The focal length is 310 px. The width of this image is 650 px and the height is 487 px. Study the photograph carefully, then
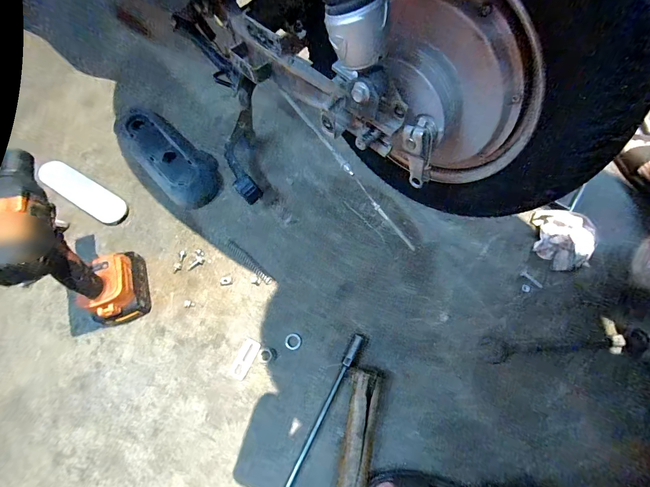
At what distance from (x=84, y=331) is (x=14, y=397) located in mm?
135

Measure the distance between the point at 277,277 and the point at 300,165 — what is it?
0.804ft

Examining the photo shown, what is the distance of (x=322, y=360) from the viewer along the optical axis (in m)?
0.490

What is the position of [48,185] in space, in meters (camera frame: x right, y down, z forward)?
(-0.561, -0.118, 0.628)

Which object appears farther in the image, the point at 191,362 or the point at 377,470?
the point at 191,362

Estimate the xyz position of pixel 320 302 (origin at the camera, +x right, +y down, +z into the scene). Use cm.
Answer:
(-0.8, 10.1, 53.2)

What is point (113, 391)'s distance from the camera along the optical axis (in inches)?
19.07

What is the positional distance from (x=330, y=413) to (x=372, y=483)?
9.8cm

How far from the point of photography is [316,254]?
22.40 inches

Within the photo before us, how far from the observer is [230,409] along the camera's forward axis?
472mm

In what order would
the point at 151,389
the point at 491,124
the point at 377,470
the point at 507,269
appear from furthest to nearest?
the point at 507,269
the point at 151,389
the point at 377,470
the point at 491,124

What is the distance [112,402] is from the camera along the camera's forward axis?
0.478 meters

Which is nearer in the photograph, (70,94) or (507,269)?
(507,269)

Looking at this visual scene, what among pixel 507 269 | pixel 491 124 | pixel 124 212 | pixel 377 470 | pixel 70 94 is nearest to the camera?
pixel 491 124

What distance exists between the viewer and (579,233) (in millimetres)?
538

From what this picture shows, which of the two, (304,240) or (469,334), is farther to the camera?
(304,240)

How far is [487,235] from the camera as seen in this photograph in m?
0.575

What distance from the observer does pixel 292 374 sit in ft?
1.588

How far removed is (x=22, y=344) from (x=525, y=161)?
79.3 cm

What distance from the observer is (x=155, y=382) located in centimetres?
48.6

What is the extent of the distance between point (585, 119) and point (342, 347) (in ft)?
1.345

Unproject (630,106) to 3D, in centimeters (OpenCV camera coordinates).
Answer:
(25.7, -11.5, 26.1)

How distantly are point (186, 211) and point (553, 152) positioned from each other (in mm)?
576
